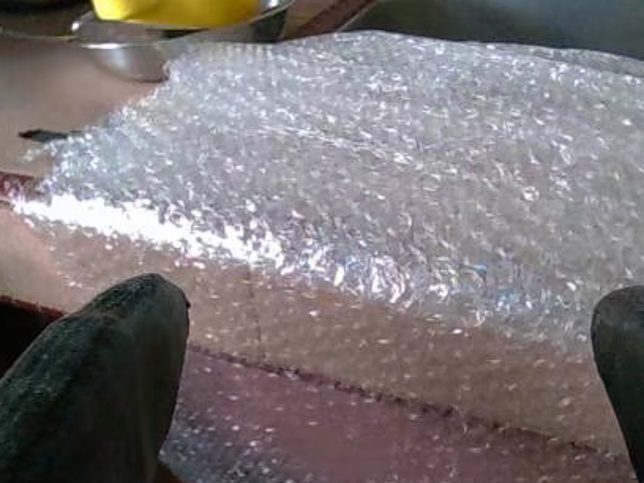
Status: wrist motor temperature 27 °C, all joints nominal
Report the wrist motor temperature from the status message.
27 °C
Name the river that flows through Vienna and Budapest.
The Danube flows through both Vienna and Budapest.
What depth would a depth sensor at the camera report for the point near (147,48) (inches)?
I'd say 15.3 in.
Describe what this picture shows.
A sheet of clear bubble wrap is draped over the edge of a counter between two dark gripper fingers, with a metal bowl and something yellow behind it.
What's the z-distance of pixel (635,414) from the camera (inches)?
Close to 3.4 in.
